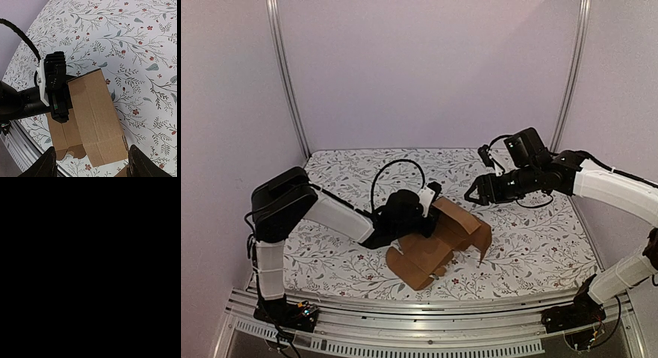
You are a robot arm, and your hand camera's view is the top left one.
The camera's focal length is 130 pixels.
Depth-wise, along the approach, the box @ <93, 118> lies in front of the fingers by 8 centimeters.
